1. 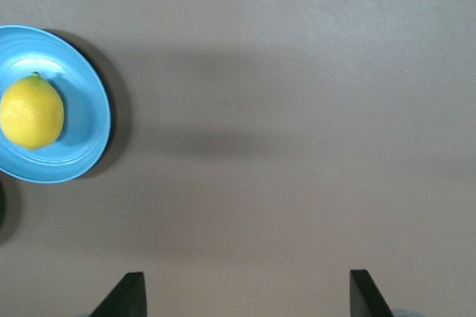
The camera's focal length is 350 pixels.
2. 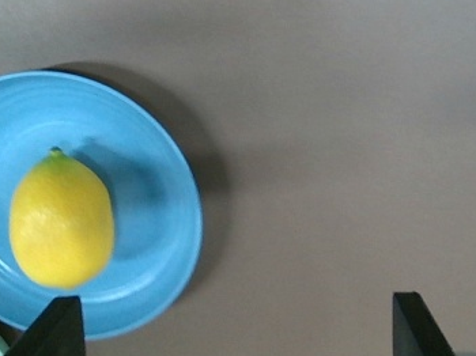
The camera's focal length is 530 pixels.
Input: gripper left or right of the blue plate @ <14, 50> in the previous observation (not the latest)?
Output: right
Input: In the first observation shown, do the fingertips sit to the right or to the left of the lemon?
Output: right
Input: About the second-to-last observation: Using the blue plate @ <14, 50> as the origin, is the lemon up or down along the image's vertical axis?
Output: down
